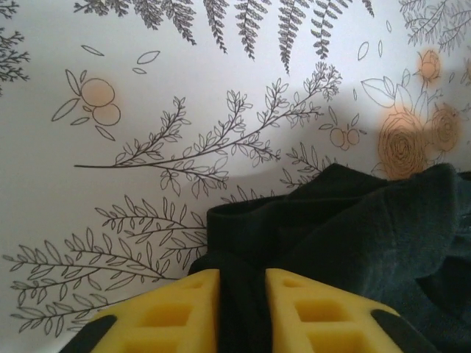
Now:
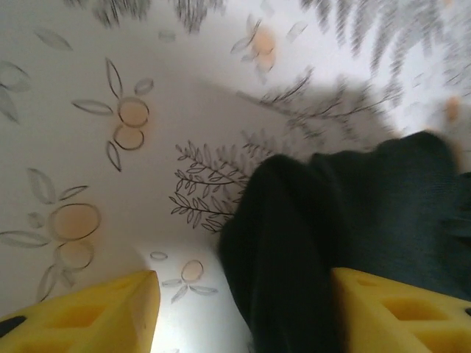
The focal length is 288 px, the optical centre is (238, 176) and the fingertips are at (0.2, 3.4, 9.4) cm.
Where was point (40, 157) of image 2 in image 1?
out of view
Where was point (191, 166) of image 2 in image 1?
[33, 271]
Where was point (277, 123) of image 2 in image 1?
[146, 180]
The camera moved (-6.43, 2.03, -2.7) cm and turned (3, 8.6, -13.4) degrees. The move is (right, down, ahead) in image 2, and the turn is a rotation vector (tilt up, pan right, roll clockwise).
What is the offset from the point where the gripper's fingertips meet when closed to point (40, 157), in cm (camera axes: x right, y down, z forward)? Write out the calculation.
Same point in image 1: out of view, so can't triangulate
Depth ≈ 7.8 cm
Right of the camera = (x - centre x) * depth / focal length = (40 - 238) * 7.8 / 288 = -5.4 cm
Down from the camera = (y - centre y) * depth / focal length = (157 - 176) * 7.8 / 288 = -0.5 cm
Offset = (right, down, depth) - fingertips = (-5.4, -0.5, 7.8) - (0.2, 3.4, 9.4) = (-5.6, -3.9, -1.6) cm
Between the fingers? no
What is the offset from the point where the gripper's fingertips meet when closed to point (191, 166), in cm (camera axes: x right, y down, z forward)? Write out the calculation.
Same point in image 1: (33, 271)
Lens distortion: small
Corrected for the turn = (33, 271) rotated by (-3, -8.6, 13.4) degrees = (-67, 239)
Shift in x = -67 - 191 = -258 px
Pixels from centre = -67 - 238 = -305 px
Depth = (focal length * move right - pixels from centre * move ahead) / shift = (288 * (-6.43) - (-305) * (-2.7)) / (-258) = (-1851.84 - 823.5) / (-258) = -2675.34 / (-258) = 10.4 cm
Right of the camera = (x - centre x) * depth / focal length = (191 - 238) * 10.4 / 288 = -1.7 cm
Down from the camera = (y - centre y) * depth / focal length = (166 - 176) * 10.4 / 288 = -0.4 cm
Offset = (right, down, depth) - fingertips = (-1.7, -0.4, 10.4) - (0.2, 3.4, 9.4) = (-1.9, -3.8, 1.0) cm
Between the fingers? no
